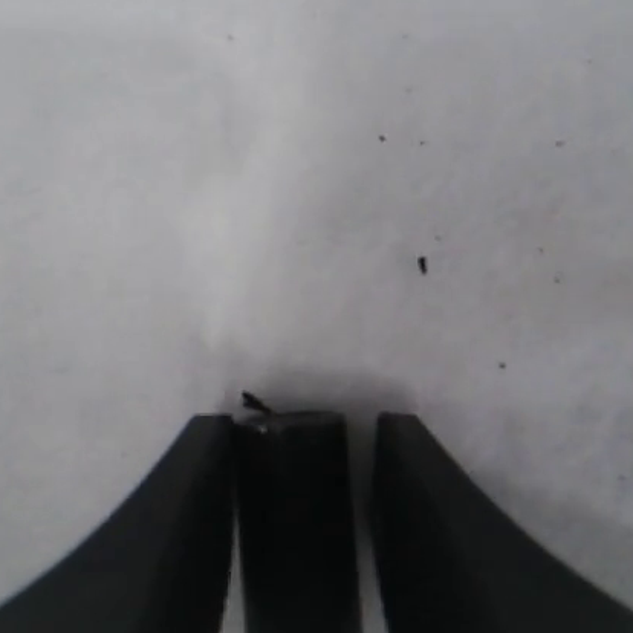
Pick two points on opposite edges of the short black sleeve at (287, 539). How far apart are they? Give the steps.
Real size ≈ 1.7 cm
Edges: (240, 543), (355, 534)
Apparent size = sqrt((355 - 240)^2 + (543 - 534)^2) = 115 px
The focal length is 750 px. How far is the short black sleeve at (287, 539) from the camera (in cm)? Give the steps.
Distance from the camera = focal length * real size / apparent size = 750 * 1.7 / 115 = 11.1 cm
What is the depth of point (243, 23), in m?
0.13
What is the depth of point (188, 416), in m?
0.13
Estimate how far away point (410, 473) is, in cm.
9.6
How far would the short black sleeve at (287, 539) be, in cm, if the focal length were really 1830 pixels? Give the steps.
Distance from the camera = focal length * real size / apparent size = 1830 * 1.7 / 115 = 27.1 cm
